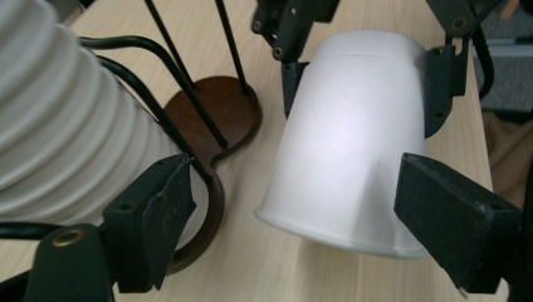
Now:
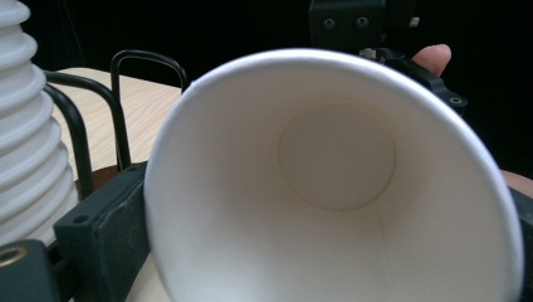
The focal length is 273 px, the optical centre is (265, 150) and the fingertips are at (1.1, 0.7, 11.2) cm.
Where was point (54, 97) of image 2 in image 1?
[110, 68]
